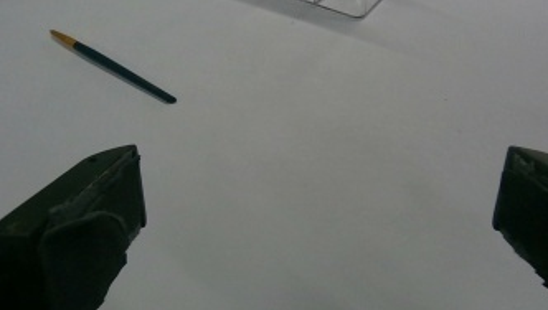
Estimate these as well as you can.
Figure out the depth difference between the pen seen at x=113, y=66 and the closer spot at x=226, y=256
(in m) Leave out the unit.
0.087
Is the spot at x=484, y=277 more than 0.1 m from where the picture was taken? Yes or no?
yes
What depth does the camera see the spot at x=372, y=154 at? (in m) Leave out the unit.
0.205
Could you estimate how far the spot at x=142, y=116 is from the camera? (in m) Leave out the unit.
0.238
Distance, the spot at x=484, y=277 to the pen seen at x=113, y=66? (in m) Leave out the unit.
0.266
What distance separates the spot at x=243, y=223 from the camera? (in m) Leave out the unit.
0.187
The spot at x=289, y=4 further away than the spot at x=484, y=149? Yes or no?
yes
